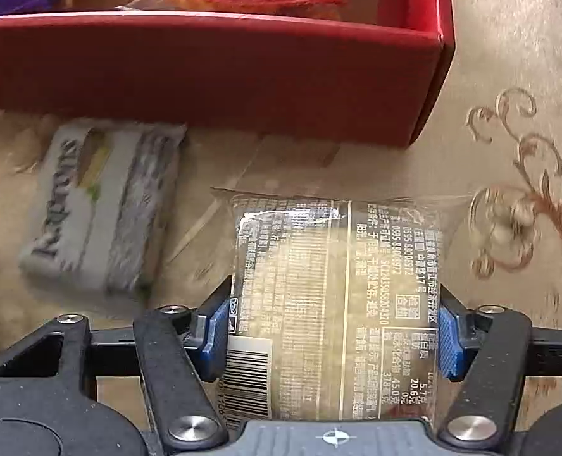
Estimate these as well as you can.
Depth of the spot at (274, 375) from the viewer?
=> From the lens, the spot at (274, 375) is about 11.6cm away.
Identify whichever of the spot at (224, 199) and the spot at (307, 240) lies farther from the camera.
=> In this photo, of the spot at (224, 199) and the spot at (307, 240), the more distant one is the spot at (224, 199).
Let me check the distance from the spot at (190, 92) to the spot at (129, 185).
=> The straight-line distance between the spot at (190, 92) and the spot at (129, 185) is 4.3cm.
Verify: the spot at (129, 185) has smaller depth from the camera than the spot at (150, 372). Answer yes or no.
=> No
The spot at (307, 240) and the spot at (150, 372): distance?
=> distance from the spot at (307, 240) to the spot at (150, 372) is roughly 6.3cm
